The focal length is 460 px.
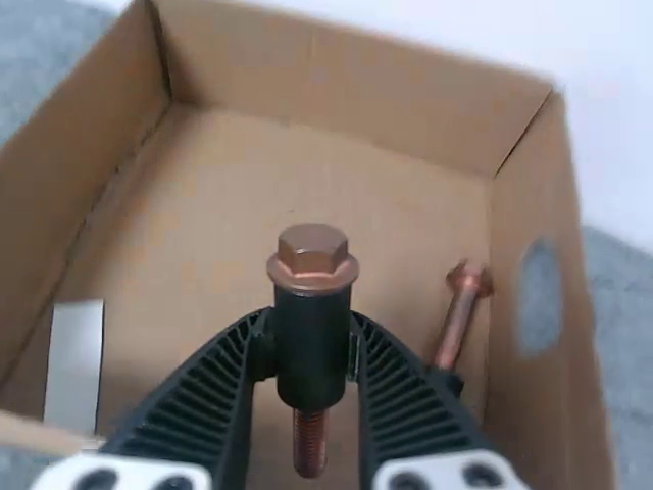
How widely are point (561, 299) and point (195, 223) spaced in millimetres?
158

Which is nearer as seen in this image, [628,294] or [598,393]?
[598,393]

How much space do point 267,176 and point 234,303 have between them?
0.073 meters

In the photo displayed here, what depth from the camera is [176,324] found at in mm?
190

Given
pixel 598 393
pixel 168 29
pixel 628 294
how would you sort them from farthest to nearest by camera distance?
1. pixel 628 294
2. pixel 168 29
3. pixel 598 393

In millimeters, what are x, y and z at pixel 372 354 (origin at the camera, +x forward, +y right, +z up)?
(109, 9, -26)

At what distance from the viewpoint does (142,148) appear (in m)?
0.232

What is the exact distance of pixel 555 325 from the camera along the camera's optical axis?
0.162 meters

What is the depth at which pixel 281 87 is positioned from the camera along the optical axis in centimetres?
23.3

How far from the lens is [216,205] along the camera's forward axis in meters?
0.224

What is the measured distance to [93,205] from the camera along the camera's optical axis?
0.665 feet

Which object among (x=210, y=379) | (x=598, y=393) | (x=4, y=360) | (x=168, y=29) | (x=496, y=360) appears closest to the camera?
(x=210, y=379)

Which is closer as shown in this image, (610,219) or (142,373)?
(142,373)

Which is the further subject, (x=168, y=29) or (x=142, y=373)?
(x=168, y=29)

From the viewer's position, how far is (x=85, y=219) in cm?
19.9

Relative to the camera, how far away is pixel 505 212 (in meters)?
0.225

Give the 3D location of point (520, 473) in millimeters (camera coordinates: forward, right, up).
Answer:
(155, 62, -76)

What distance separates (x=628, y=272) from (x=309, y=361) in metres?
0.214

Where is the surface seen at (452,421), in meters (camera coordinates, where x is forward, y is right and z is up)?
(0.086, 0.022, -0.033)

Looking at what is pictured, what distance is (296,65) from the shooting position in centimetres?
22.2

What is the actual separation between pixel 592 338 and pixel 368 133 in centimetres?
15.0

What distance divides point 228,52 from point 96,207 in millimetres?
95

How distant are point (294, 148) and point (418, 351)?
0.126m
